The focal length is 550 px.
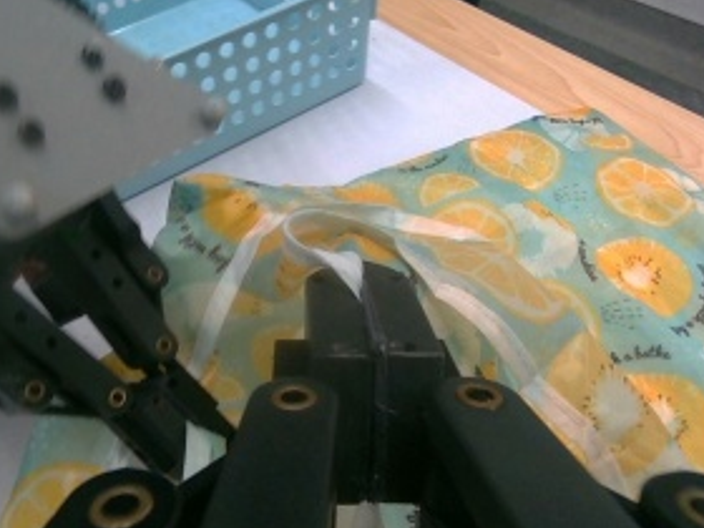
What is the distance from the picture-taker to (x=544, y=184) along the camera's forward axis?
323 millimetres

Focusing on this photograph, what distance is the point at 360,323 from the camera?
3.61 inches

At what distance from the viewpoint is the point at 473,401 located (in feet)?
0.235

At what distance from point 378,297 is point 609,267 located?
0.228 metres

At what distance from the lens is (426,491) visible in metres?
0.078

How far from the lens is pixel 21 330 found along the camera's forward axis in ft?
0.433

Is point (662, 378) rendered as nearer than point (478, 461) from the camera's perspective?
No

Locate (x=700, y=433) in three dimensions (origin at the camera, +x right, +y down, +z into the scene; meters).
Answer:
(0.141, 0.070, 0.233)

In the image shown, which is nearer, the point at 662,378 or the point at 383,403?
the point at 383,403

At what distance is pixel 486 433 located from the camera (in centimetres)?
6.5

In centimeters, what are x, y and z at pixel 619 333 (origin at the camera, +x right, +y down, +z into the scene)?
(12.5, 3.3, 26.7)

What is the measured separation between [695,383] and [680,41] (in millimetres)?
1594

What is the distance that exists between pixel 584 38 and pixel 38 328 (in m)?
1.746

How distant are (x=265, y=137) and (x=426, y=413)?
0.314m

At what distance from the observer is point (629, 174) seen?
32.6 centimetres

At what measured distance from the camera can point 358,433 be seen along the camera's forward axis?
80 millimetres

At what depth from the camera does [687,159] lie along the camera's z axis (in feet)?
1.220

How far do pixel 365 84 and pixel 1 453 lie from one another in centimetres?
31.9

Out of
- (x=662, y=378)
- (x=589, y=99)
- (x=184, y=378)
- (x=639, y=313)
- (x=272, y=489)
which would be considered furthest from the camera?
(x=589, y=99)

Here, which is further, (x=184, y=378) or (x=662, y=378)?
(x=662, y=378)

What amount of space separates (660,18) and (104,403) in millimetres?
1785

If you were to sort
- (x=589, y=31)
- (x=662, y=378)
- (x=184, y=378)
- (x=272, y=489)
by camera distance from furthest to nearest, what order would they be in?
(x=589, y=31) > (x=662, y=378) > (x=184, y=378) > (x=272, y=489)

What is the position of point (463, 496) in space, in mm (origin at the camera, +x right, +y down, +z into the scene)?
(12, 26, 61)
